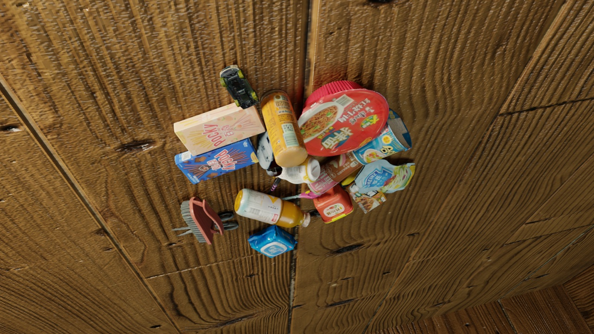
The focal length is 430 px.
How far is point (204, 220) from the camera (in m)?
1.004
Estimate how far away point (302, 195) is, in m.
1.074
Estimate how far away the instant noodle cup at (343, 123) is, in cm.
84.7
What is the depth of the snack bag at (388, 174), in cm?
108.6
